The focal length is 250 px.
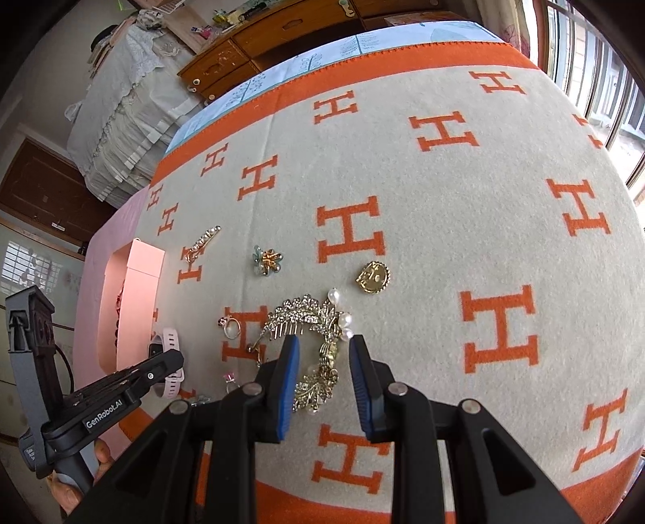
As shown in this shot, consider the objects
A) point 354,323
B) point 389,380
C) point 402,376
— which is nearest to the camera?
point 389,380

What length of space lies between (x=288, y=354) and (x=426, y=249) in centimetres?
9.8

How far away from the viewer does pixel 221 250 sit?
21.7 cm

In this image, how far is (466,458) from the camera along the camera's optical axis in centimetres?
4.6

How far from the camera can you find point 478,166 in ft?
0.437

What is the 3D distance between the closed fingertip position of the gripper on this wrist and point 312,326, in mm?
27

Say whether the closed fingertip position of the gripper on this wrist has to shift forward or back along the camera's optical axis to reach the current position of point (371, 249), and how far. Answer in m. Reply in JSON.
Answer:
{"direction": "forward", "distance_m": 0.024}

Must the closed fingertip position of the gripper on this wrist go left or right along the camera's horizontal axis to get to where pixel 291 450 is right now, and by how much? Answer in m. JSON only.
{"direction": "left", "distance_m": 0.023}

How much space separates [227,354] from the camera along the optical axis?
0.182 meters

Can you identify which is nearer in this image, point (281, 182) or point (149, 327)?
point (281, 182)

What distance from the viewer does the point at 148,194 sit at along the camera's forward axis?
0.382m

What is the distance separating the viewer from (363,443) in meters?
0.122

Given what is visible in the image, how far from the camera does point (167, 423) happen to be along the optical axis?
5.6cm

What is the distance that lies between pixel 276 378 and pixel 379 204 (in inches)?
4.95

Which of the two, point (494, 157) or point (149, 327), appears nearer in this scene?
point (494, 157)

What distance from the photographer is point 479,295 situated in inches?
4.62

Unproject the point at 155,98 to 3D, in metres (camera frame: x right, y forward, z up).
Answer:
(-0.836, 0.752, 0.891)

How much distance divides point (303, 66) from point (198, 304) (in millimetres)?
368

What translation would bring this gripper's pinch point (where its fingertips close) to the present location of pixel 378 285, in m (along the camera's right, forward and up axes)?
(0.031, 0.013, 0.032)

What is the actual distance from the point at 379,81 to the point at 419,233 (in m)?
0.189

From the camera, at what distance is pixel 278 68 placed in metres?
0.312

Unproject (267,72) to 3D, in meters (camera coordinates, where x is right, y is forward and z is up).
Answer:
(-0.102, 0.324, 0.375)

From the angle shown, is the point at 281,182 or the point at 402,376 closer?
the point at 402,376

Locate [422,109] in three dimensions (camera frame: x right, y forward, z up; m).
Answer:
(0.085, 0.164, 0.145)

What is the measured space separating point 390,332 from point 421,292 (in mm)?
29

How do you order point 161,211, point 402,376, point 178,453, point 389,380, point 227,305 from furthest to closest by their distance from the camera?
point 161,211
point 227,305
point 402,376
point 389,380
point 178,453

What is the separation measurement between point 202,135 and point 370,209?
1.177 feet
